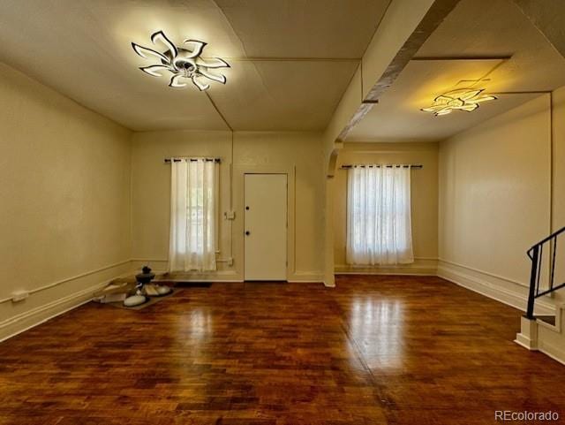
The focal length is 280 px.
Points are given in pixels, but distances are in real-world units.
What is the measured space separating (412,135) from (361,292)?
9.42ft

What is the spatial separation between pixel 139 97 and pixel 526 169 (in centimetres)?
495

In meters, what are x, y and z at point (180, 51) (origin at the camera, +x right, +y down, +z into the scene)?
(-0.88, -1.39, 2.39)

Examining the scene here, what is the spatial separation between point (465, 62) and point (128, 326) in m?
4.20

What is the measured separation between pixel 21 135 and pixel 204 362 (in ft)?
9.63

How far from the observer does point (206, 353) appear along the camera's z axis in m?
2.36

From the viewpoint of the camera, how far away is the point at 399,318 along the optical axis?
126 inches

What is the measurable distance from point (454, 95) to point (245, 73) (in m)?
2.31

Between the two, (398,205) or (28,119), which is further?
(398,205)

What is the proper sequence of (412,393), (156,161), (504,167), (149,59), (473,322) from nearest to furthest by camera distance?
1. (412,393)
2. (149,59)
3. (473,322)
4. (504,167)
5. (156,161)

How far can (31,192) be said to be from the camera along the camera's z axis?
298 centimetres

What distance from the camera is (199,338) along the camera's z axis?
2.65 m

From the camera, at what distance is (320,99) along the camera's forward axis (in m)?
3.47

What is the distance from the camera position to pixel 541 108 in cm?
328

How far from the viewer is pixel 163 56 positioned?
236cm

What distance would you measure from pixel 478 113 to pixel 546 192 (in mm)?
1333

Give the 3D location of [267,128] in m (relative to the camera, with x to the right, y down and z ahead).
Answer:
(-0.25, -1.44, 4.77)

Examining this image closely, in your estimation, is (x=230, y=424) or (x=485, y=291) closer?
(x=230, y=424)

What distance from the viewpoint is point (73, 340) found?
8.61ft

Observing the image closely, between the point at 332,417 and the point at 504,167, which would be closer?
the point at 332,417

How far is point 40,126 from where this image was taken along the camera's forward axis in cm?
308

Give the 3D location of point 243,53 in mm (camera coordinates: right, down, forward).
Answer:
(-352, -1423, 2484)

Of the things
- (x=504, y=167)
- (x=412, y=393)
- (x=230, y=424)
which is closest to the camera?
(x=230, y=424)
